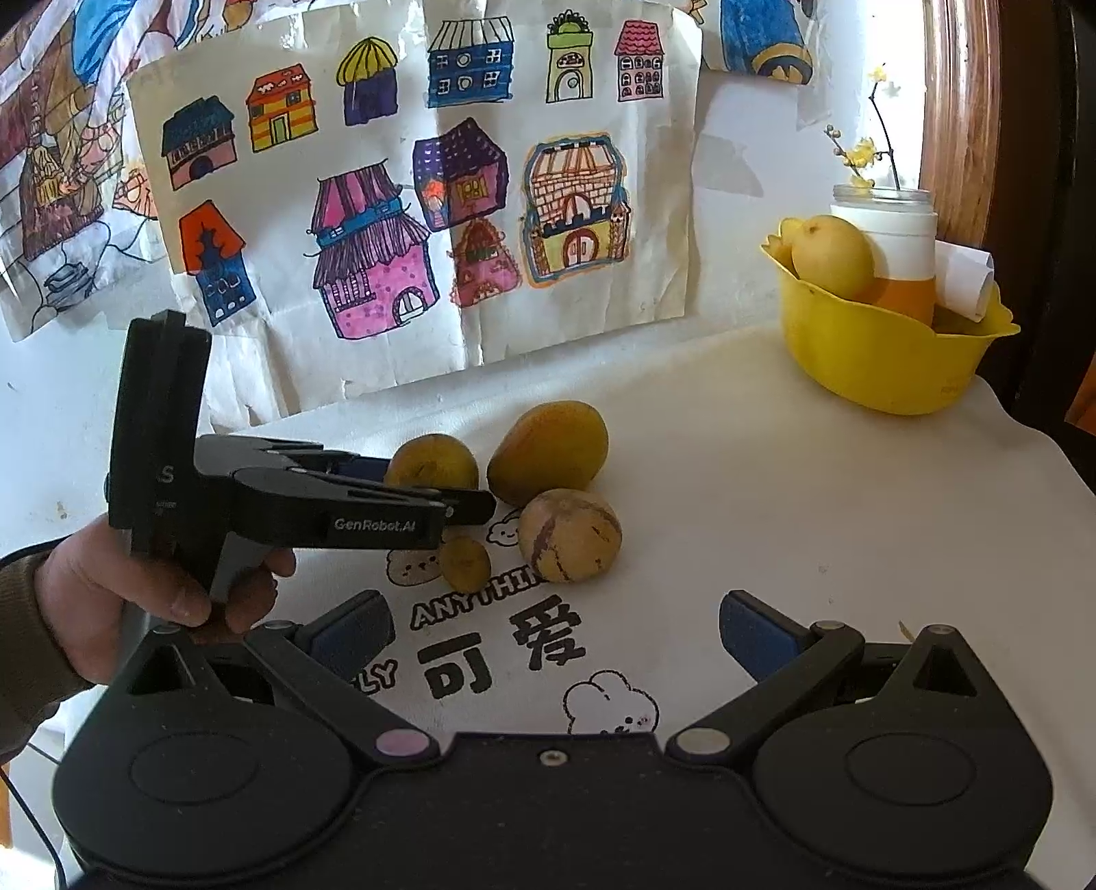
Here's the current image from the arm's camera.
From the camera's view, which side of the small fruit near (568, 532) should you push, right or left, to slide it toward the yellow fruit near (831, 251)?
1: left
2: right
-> 1
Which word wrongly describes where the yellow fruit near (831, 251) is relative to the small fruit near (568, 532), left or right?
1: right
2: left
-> 2
